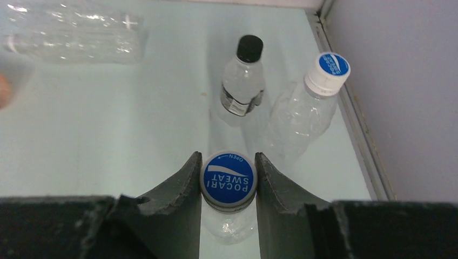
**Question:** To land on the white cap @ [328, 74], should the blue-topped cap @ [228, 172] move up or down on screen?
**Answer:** Up.

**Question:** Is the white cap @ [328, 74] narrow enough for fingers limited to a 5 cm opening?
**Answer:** Yep.

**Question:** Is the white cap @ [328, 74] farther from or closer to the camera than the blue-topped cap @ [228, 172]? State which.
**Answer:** Farther.

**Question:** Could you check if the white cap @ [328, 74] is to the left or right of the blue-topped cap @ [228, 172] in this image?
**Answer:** Right.

